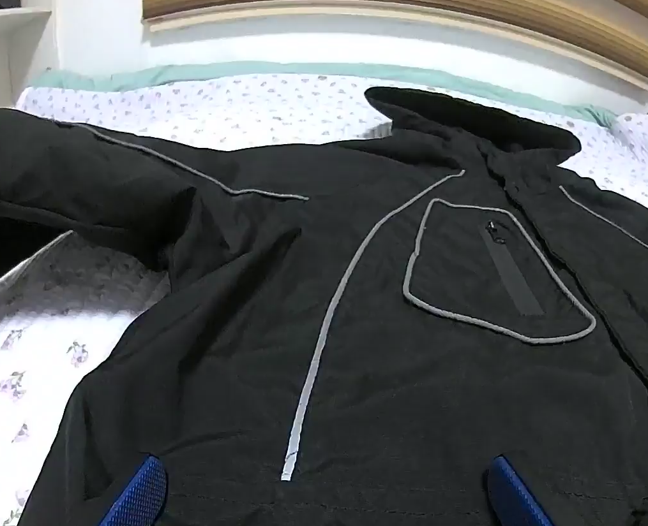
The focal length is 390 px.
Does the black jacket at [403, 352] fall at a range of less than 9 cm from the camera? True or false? false
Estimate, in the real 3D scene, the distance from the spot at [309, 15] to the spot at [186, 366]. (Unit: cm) 95.0 cm
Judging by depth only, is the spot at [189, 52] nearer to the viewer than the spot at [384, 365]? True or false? false
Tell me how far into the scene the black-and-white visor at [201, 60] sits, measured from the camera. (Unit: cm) not in view
